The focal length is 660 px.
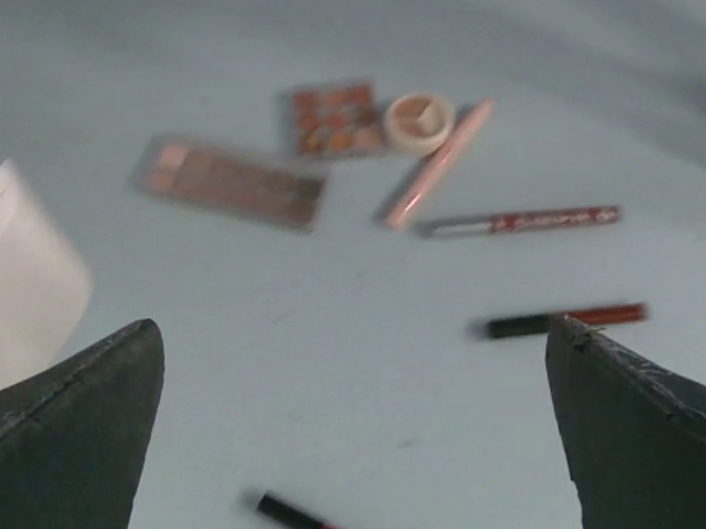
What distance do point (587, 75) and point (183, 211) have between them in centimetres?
33.5

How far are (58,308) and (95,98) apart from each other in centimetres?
31.4

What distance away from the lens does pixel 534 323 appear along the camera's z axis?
1.367 ft

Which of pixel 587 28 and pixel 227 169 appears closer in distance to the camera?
pixel 227 169

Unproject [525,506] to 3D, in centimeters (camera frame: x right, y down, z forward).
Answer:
(9.9, 14.0, 37.7)

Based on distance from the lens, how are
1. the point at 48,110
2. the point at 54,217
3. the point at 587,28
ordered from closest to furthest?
the point at 54,217 → the point at 48,110 → the point at 587,28

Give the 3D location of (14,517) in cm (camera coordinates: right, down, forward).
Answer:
(-4.4, 3.3, 8.6)

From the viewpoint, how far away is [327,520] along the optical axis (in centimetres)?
37.4

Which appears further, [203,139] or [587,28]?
[587,28]

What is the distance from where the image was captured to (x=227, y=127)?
502mm

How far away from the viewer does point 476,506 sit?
14.85 inches

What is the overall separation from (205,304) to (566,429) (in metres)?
0.33

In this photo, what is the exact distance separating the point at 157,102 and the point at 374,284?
0.753 feet

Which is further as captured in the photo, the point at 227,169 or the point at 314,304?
the point at 227,169

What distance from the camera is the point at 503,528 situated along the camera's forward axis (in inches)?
14.65

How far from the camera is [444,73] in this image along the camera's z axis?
0.52 meters

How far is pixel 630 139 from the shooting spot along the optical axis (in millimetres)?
494

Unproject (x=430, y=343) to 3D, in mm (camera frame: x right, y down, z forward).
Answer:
(50, 51, 422)

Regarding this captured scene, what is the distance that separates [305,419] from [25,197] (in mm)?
229

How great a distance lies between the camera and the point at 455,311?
0.43m

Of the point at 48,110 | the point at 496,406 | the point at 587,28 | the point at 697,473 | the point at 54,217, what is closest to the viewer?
the point at 697,473

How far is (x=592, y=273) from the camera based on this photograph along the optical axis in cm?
44.3

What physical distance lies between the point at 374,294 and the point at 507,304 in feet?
0.29
